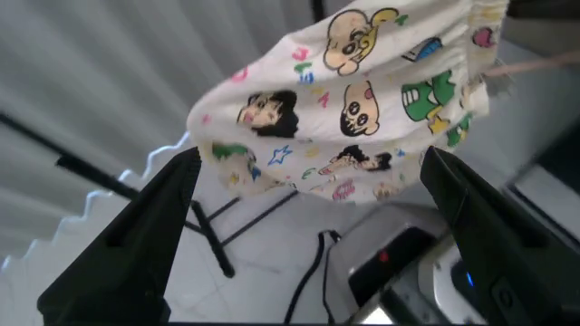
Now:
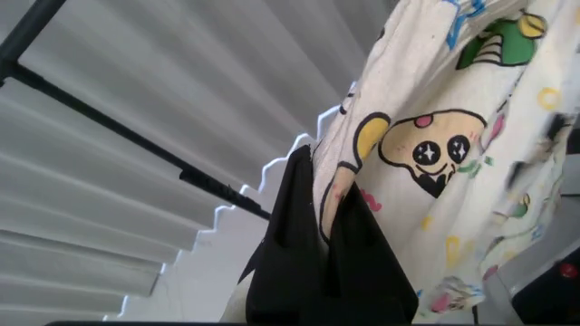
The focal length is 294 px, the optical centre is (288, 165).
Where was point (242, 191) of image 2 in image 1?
[122, 177]
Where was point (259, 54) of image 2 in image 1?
[158, 39]
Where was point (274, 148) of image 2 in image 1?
[163, 136]
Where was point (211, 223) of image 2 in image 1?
[81, 210]
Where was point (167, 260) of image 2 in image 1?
[13, 252]
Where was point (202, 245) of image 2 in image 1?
[65, 234]
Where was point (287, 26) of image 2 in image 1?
[192, 18]
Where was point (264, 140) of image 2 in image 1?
[154, 127]
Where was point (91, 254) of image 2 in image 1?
out of view
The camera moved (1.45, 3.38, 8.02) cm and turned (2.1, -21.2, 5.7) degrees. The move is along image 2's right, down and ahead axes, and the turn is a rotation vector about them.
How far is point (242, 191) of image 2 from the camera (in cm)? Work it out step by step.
In image 1: (122, 177)
Lens distortion: small
With the camera's turn undone = (122, 177) rotated by (-2.1, 21.2, -5.7) degrees = (247, 195)
Shift in x = 247 - 242 = 5 px, too small to triangulate
Depth ≈ 162.5 cm
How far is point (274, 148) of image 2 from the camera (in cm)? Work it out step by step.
In image 1: (163, 136)
Lens distortion: small
With the camera's turn undone = (163, 136) rotated by (-2.1, 21.2, -5.7) degrees = (277, 155)
Shift in y = 155 - 148 = 7 px, too small to triangulate
Depth ≈ 154.6 cm
